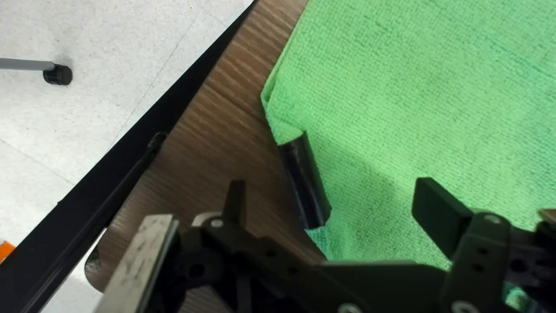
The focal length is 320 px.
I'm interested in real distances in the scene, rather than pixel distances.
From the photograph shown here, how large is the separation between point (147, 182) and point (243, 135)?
63 millimetres

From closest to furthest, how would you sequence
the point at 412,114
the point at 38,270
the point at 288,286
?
the point at 288,286 → the point at 38,270 → the point at 412,114

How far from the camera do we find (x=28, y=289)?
0.138 metres

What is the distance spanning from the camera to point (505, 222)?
109 millimetres

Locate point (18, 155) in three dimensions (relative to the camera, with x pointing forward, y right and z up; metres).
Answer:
(0.933, -0.761, 0.007)

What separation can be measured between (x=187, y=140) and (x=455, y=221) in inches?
5.39

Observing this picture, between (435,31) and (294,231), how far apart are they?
0.451 ft

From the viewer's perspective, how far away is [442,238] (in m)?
0.134

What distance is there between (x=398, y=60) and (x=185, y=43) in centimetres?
80.8

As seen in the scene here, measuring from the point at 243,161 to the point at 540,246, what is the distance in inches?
5.34

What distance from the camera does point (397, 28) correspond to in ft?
0.548

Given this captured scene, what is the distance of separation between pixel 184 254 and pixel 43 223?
0.413 feet

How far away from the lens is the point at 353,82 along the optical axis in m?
0.173

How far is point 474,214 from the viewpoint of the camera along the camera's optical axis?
0.117 meters

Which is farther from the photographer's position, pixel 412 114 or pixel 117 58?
pixel 117 58

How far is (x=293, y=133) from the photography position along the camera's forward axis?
0.172m

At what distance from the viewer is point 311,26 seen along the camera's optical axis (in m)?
0.165

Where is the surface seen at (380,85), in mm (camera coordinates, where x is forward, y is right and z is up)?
(174, 56, 40)

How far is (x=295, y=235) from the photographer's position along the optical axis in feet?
0.649

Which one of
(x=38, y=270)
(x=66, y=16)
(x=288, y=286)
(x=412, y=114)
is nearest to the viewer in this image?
(x=288, y=286)

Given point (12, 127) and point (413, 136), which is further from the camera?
point (12, 127)

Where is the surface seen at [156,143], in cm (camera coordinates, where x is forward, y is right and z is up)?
(18.0, -6.9, 0.8)

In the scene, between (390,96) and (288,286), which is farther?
(390,96)
